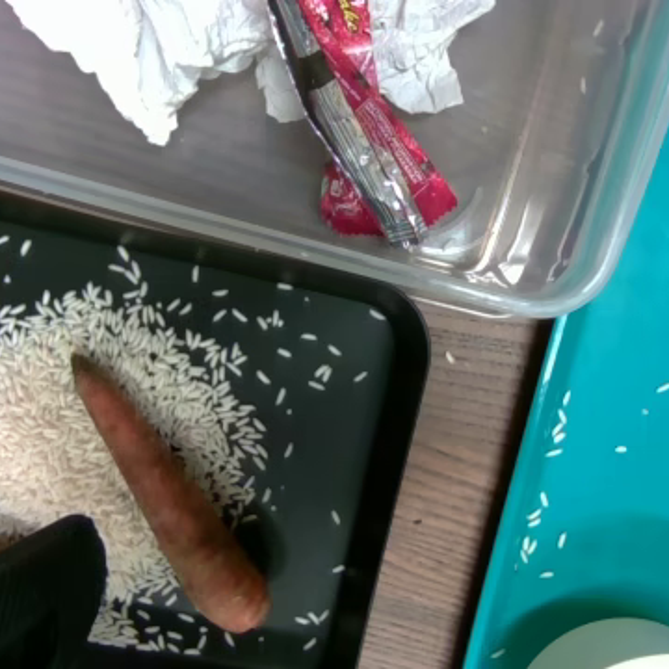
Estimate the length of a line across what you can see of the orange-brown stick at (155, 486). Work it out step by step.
Physical size ≈ 12.2 cm
Edges: (72, 369), (253, 626)
Size in pixels = √((253 - 72)² + (626 - 369)²) = 314 px
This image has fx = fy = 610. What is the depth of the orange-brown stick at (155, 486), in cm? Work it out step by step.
Depth = focal length · physical size / size in pixels = 610 · 12.2 / 314 = 23.7 cm
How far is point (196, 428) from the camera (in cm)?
24.9
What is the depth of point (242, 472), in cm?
25.3
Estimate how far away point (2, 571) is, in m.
0.072
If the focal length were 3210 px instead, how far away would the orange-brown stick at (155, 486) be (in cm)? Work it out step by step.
Depth = focal length · physical size / size in pixels = 3210 · 12.2 / 314 = 124.7 cm
